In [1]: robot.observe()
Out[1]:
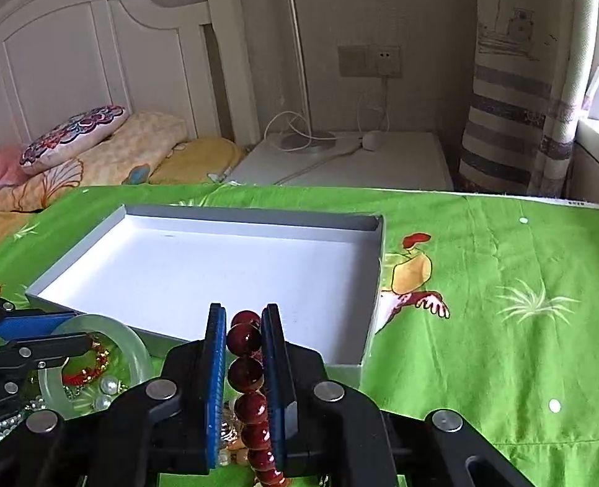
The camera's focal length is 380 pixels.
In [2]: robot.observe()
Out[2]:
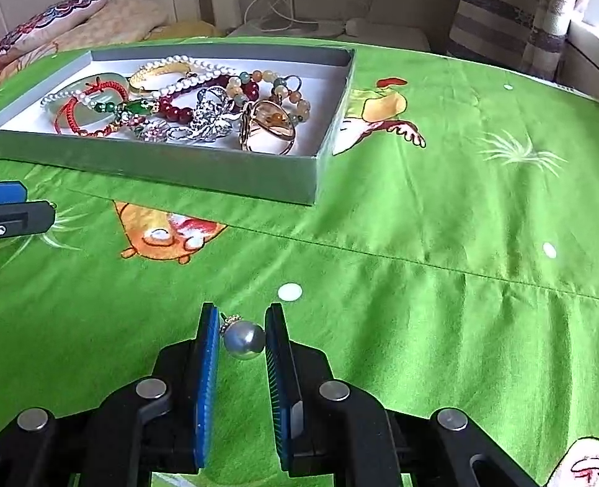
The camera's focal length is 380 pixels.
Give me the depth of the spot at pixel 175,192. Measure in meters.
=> 0.215
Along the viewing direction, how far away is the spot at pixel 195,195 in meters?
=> 0.213
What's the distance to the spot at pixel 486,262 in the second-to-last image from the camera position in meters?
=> 0.319
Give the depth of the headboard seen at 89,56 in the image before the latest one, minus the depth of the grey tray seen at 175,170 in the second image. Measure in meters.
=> 0.857
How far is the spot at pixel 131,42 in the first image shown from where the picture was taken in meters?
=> 1.018
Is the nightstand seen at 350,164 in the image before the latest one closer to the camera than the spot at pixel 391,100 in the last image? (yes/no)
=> No.
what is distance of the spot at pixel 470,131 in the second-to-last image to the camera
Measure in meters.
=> 0.736
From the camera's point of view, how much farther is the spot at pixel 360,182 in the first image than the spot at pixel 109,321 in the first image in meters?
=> 0.594
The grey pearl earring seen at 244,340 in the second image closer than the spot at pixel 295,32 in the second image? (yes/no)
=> Yes.
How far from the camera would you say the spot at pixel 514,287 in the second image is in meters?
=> 0.165
